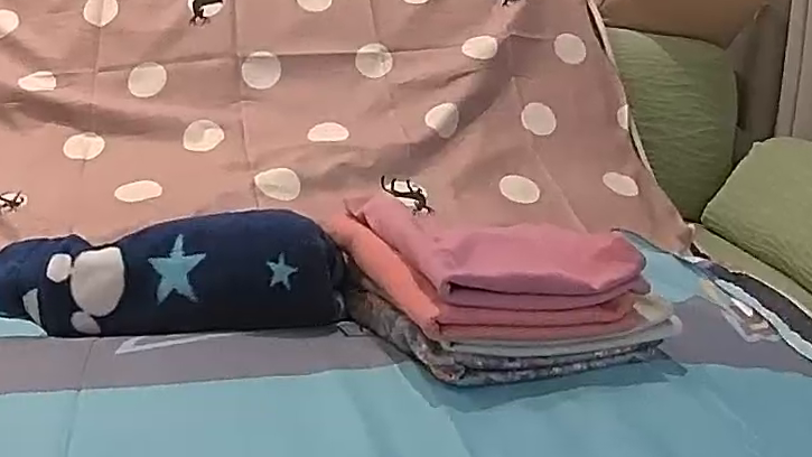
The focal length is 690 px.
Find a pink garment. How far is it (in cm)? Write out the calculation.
Location: (444, 245)
Endpoints: (387, 243), (633, 283)
Apparent span = sqrt((633 - 387)^2 + (283 - 243)^2) = 249 px
True span: about 19.9 cm
Distance = focal length * true span / apparent span = 690 * 19.9 / 249 = 55.1 cm
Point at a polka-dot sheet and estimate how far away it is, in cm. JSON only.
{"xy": [101, 104], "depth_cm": 104.0}
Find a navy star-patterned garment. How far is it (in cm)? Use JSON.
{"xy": [263, 266], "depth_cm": 55.2}
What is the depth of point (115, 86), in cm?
106.9
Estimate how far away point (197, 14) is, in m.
1.133
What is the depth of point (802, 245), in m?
1.045
